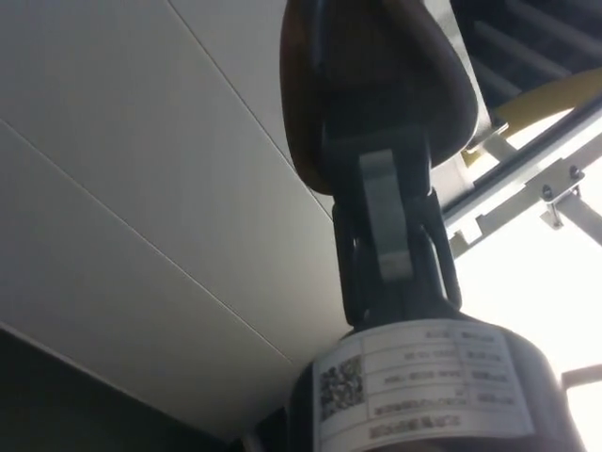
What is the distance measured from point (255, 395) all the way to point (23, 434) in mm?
641

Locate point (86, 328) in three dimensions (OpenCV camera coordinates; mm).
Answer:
(-466, 197, 1239)

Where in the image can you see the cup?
(376, 85)

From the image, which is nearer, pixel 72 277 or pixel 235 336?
pixel 72 277

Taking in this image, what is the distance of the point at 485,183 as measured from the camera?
1.473 meters

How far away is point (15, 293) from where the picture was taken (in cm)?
112.2

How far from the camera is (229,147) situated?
104.8 cm

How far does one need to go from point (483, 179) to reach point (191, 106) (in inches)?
32.44

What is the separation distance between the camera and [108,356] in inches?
51.83

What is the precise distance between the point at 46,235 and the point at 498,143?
1141mm

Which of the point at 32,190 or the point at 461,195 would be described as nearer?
the point at 32,190

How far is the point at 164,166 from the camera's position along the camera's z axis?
40.73 inches

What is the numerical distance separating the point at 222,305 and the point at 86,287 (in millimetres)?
301

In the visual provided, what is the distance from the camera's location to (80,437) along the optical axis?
48.59 inches

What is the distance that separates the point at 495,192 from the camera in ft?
4.792

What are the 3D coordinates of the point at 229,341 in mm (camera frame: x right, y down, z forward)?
(-182, 259, 1414)

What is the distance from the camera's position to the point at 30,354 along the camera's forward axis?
1223 mm

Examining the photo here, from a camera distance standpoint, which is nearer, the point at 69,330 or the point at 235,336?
the point at 69,330
